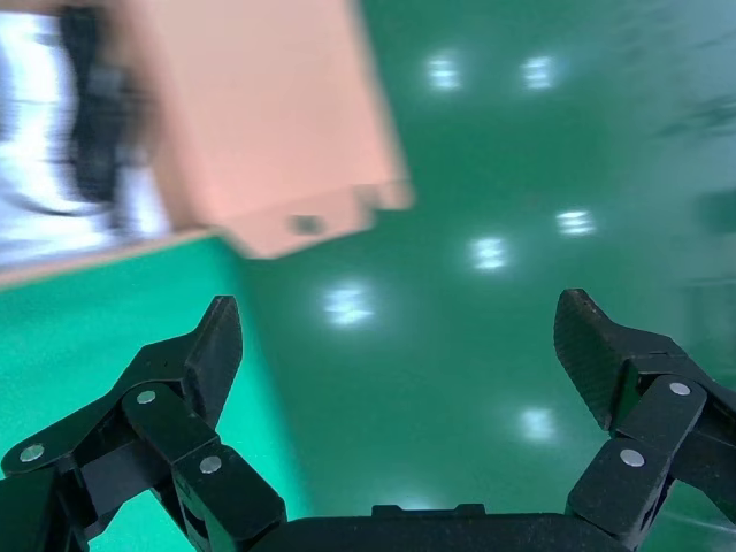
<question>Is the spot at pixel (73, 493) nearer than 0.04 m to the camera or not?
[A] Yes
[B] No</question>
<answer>[B] No</answer>
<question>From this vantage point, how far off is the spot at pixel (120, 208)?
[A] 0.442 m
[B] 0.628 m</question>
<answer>[A] 0.442 m</answer>
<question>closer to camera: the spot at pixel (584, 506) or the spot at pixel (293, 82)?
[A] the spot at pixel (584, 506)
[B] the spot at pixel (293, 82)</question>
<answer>[A] the spot at pixel (584, 506)</answer>
